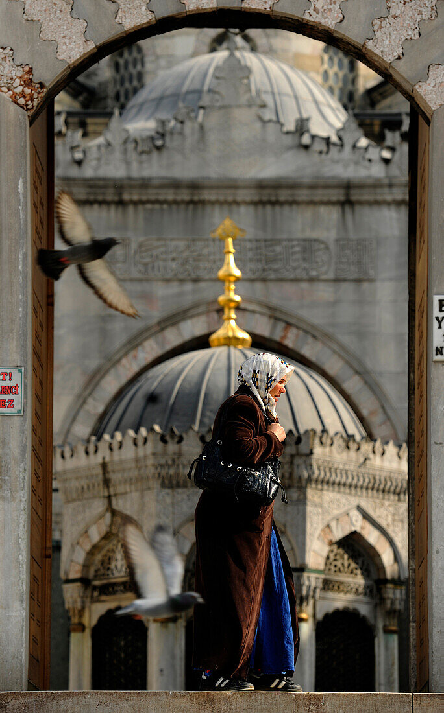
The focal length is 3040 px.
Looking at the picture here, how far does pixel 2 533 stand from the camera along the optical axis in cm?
1553

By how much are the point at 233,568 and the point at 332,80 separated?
3356 cm

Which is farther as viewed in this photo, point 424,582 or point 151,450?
point 151,450

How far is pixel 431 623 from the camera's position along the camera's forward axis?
51.0ft

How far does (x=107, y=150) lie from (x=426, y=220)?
23.2m

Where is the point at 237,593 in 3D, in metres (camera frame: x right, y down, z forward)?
(0.08, 1.19, 15.32)

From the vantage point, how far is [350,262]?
38.9 metres

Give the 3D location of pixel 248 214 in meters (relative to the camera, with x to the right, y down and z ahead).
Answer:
(0.34, -1.83, 39.12)

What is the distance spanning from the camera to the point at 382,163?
1553 inches

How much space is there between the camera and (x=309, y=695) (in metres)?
14.4

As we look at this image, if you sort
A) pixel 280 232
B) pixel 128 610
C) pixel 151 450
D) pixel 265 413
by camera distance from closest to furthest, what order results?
pixel 265 413 → pixel 128 610 → pixel 151 450 → pixel 280 232

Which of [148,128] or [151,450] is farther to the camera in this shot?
[148,128]

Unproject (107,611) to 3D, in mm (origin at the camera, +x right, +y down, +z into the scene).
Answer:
(-1094, 2439, 29066)

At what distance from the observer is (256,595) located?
50.7 ft

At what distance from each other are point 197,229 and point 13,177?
22.8 m

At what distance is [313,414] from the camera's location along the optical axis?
1182 inches

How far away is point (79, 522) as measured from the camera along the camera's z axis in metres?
29.7

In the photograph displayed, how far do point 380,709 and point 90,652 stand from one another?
583 inches

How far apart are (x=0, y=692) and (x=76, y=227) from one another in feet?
15.0

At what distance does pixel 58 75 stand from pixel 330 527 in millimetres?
13263

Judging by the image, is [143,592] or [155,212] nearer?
[143,592]

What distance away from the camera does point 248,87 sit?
40064mm

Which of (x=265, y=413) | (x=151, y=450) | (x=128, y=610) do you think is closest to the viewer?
(x=265, y=413)
